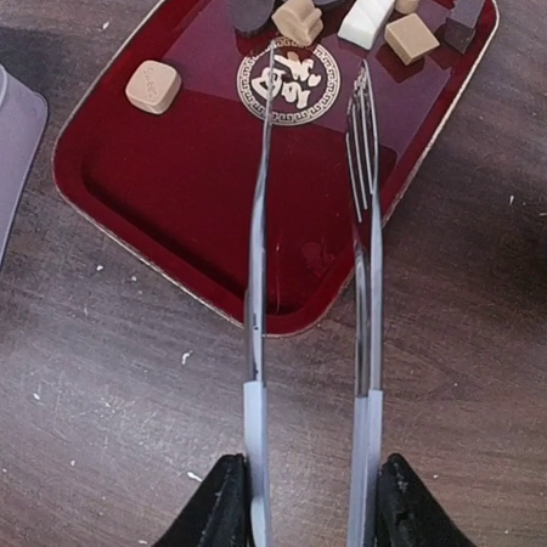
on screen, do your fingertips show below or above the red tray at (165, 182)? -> below
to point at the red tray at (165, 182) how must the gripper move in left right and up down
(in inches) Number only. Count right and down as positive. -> (-2.9, -1.5)
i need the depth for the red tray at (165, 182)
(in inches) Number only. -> 8.1
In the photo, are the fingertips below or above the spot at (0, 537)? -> above
